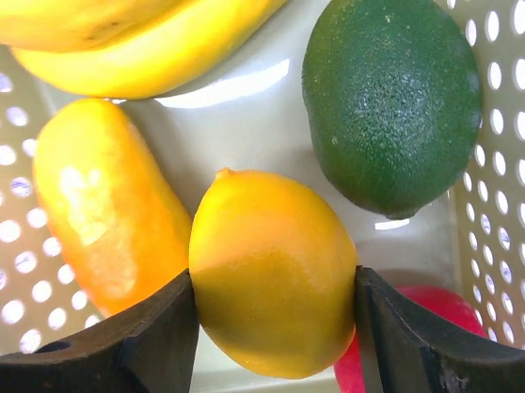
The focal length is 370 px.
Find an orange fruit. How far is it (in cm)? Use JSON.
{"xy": [100, 208], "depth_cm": 15.1}
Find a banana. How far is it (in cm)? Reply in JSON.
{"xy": [138, 38], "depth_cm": 13.3}
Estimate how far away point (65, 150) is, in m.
0.147
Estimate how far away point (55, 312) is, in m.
0.167
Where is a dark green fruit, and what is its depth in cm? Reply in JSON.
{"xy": [390, 99], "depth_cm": 11.6}
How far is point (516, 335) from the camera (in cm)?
15.1
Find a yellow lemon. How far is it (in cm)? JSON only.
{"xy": [273, 273], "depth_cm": 11.8}
